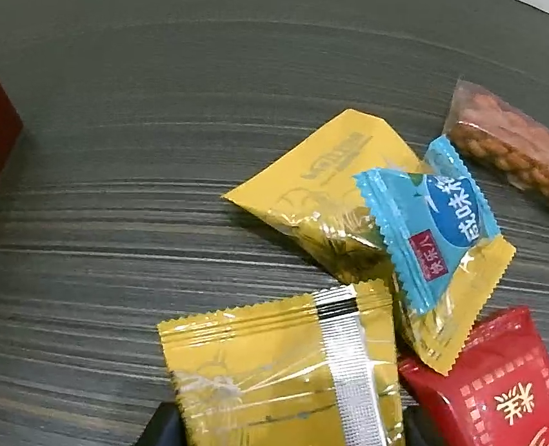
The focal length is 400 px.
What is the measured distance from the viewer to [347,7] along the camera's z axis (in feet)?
0.804

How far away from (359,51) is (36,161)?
0.183 metres

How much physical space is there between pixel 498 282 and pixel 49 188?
0.195 metres

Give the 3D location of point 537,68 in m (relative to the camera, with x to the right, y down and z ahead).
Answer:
(0.187, -0.125, 0.231)

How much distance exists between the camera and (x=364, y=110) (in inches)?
7.41

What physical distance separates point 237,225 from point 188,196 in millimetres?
25

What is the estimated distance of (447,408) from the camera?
0.344 ft

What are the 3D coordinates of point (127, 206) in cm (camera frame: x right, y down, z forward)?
(-6.0, -0.8, 15.6)

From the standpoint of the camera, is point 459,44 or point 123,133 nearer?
point 123,133

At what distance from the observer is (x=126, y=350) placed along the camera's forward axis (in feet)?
0.413

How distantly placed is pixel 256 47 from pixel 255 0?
0.063 m

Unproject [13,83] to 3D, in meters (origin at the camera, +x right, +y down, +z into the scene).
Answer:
(-0.168, -0.101, 0.209)

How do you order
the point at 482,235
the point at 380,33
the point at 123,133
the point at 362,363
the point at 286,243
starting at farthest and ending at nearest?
the point at 380,33 > the point at 123,133 > the point at 286,243 > the point at 482,235 > the point at 362,363

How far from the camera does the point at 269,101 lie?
0.189 meters

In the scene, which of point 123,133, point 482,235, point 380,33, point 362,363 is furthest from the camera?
point 380,33

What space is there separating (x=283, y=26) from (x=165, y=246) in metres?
0.162

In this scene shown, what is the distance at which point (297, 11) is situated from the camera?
0.238 meters

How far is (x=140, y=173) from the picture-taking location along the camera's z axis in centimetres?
16.5

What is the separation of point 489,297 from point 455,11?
0.791 feet

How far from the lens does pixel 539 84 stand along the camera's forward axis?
220mm

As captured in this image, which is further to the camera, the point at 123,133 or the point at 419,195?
the point at 123,133

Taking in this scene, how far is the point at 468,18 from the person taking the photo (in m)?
0.257

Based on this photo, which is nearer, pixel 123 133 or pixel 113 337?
pixel 113 337
